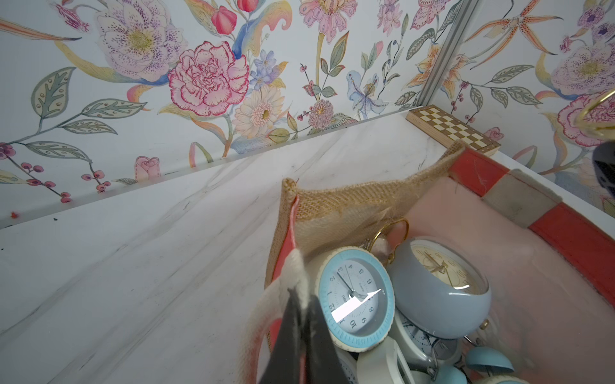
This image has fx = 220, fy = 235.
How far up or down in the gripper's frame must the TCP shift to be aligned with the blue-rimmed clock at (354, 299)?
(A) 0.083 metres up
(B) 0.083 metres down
(B)
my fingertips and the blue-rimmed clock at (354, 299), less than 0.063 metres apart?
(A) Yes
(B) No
(B)
